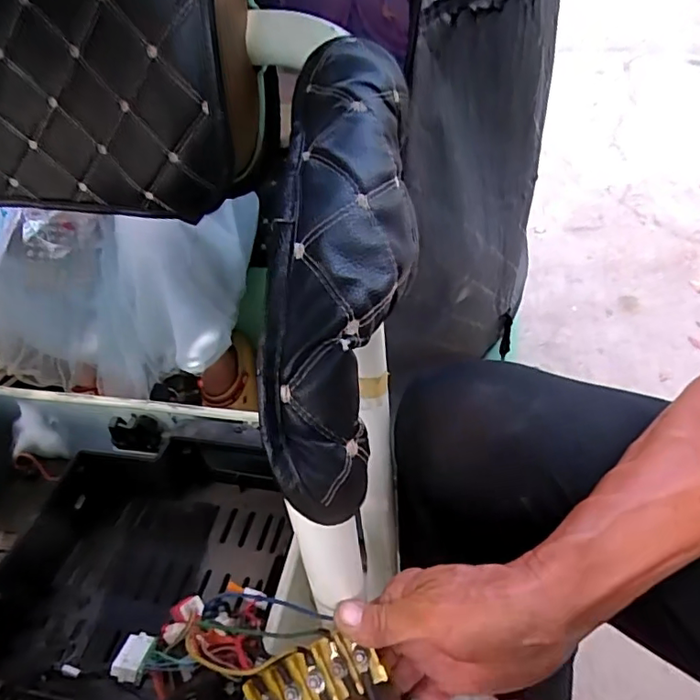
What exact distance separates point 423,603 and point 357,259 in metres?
0.200

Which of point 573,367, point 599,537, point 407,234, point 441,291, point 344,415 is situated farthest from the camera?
point 573,367

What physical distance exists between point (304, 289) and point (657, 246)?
1596 millimetres

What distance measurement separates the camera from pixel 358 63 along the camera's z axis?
0.289 meters

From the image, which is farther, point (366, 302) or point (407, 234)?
point (407, 234)

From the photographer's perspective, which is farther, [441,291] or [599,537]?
[441,291]

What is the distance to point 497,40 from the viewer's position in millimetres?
483

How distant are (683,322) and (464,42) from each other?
3.714 feet

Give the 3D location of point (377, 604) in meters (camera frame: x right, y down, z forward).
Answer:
(0.016, 0.155, 0.333)

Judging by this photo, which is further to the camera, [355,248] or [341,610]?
[341,610]

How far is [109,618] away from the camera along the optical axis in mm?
499

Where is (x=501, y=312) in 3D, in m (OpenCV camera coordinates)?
(0.226, -0.055, 0.818)

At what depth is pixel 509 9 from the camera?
469mm

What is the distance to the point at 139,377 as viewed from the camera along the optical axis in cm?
73.8

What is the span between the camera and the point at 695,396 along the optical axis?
349 mm

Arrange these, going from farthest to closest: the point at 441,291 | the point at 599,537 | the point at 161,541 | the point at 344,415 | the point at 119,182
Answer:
the point at 441,291, the point at 161,541, the point at 119,182, the point at 599,537, the point at 344,415

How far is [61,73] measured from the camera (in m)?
0.354

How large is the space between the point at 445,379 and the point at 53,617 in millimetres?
437

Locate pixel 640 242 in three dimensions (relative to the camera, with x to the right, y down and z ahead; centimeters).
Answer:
(82.4, -30.5, 155.2)

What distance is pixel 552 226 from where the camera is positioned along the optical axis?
1.653 meters

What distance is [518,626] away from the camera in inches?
11.67

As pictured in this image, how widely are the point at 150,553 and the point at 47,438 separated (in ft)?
0.868

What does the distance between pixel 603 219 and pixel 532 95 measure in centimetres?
123.3
